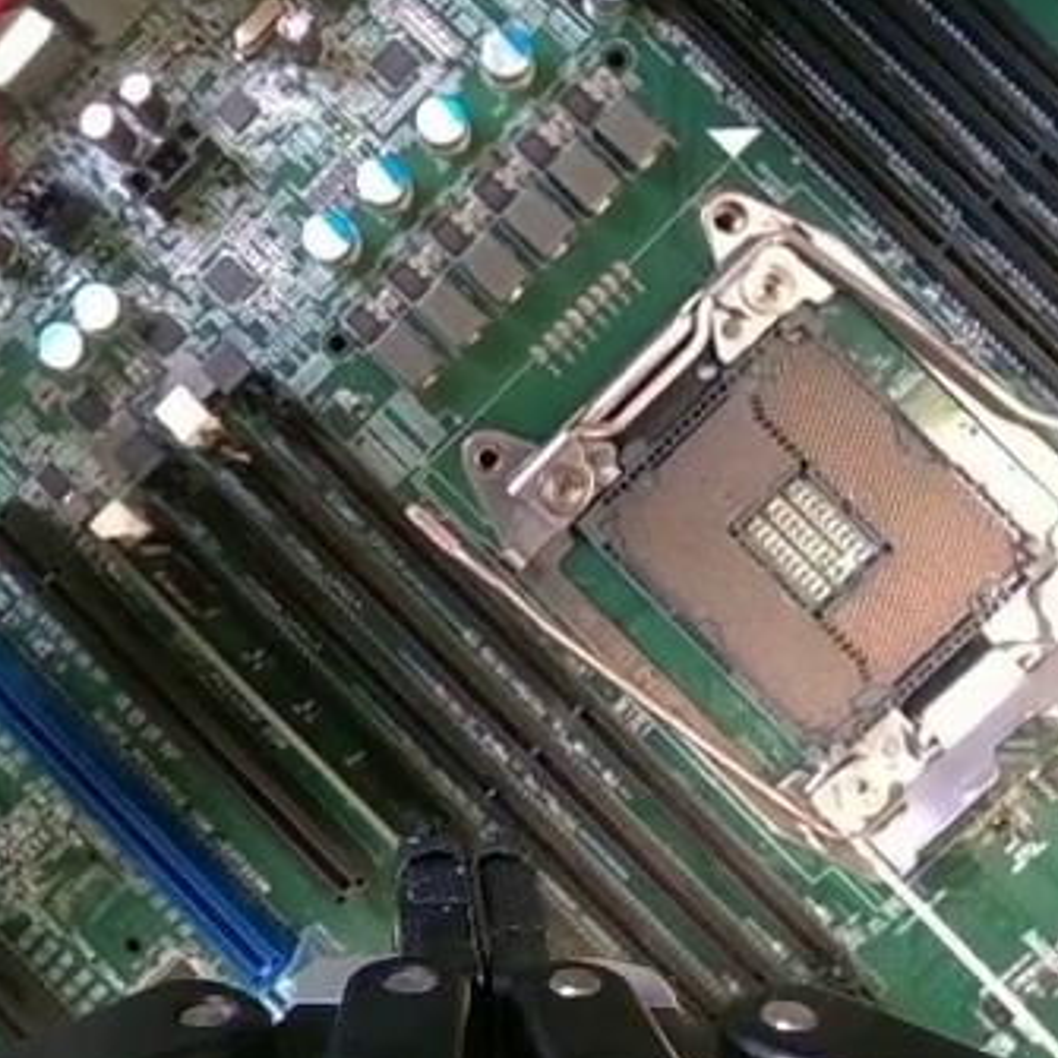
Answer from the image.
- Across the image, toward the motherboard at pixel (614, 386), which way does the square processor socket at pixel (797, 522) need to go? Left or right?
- left
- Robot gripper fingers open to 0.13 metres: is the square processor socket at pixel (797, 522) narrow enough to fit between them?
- yes
